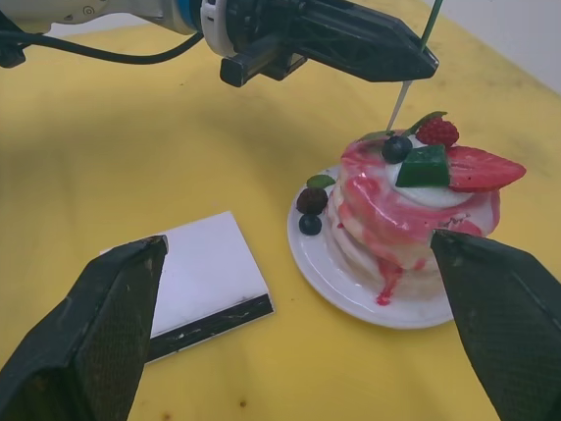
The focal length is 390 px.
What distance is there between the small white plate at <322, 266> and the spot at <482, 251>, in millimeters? 147
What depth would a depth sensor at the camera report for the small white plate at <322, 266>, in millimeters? 226
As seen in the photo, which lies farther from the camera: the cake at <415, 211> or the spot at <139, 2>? spot at <139, 2>
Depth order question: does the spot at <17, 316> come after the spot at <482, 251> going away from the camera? Yes.
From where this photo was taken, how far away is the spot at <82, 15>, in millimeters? 214
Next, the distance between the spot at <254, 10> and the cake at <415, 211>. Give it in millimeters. 126
